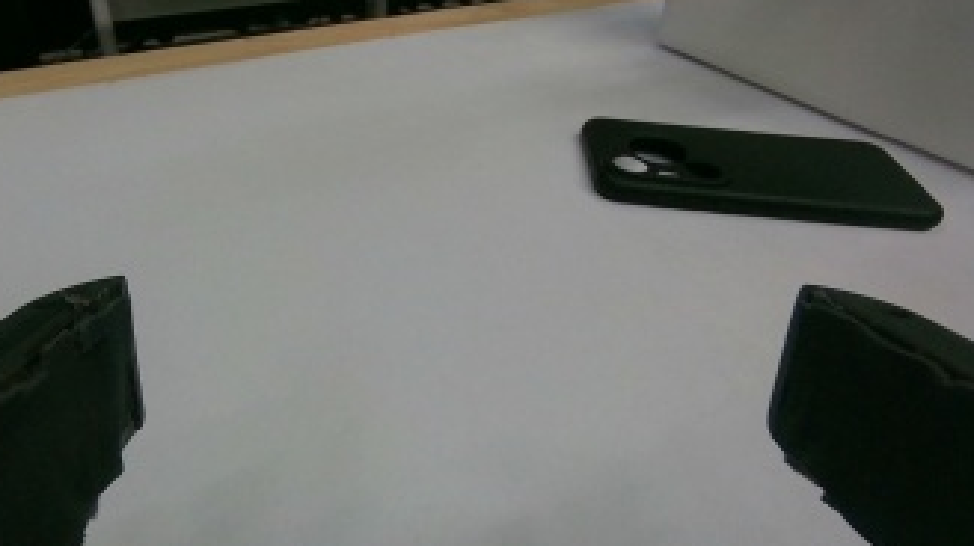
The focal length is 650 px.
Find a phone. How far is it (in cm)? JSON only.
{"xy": [663, 164], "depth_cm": 32.2}
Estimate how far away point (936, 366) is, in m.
0.067
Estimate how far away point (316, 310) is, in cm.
24.2
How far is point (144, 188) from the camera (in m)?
0.301
